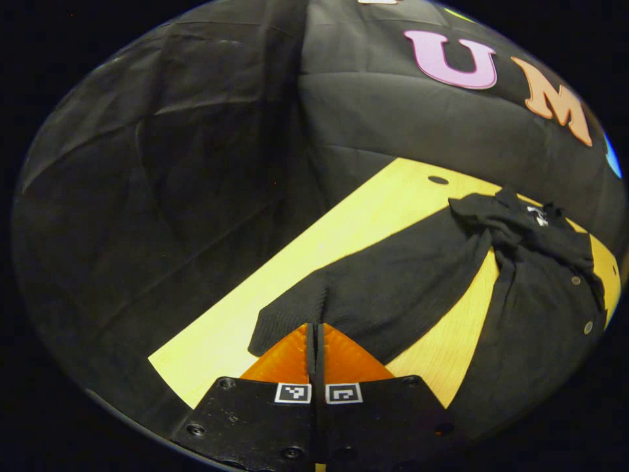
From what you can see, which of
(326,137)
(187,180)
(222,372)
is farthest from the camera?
(326,137)

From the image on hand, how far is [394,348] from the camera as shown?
12.4 centimetres

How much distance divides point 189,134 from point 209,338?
45.1 centimetres

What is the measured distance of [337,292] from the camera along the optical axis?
0.566 ft

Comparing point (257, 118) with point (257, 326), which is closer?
point (257, 326)

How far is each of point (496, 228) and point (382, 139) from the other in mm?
542

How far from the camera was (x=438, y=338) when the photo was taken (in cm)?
13.0

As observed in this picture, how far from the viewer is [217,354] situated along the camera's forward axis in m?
0.128

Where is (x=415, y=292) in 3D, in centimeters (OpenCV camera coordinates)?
(8.9, 5.7, 16.2)

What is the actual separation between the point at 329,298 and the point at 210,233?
1.507 feet

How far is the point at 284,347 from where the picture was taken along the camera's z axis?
95mm

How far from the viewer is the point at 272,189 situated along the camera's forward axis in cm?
71.7

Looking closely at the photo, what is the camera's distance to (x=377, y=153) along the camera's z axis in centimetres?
65.2

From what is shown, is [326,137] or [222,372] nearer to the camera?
[222,372]

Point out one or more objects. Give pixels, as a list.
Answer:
- wooden table [351, 223]
- black buttoned garment [541, 308]

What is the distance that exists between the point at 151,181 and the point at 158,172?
26 mm

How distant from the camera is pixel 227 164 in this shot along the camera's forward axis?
1.593 feet

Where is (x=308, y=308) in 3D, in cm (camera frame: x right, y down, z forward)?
(-0.5, 6.6, 15.6)
